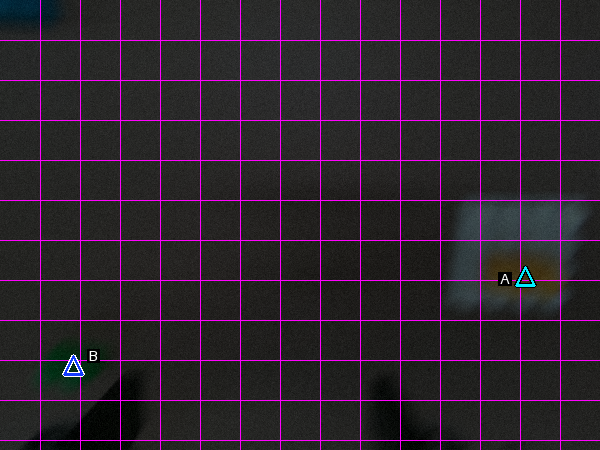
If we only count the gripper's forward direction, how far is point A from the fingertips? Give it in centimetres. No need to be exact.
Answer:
23 cm
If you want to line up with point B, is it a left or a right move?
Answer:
left
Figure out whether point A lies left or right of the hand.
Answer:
right
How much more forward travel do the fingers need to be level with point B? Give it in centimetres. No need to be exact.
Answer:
31 cm
